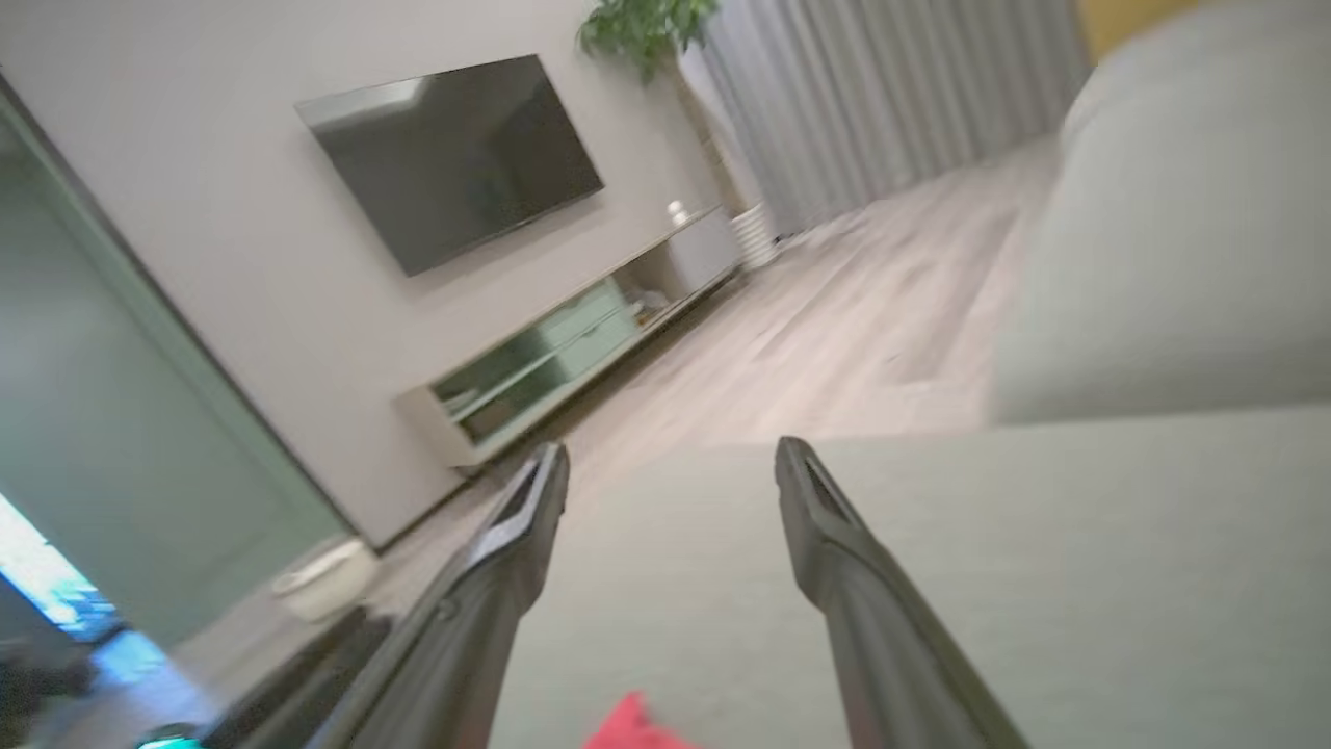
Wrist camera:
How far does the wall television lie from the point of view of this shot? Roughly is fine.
2.2 metres.
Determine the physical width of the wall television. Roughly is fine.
0.7 metres.
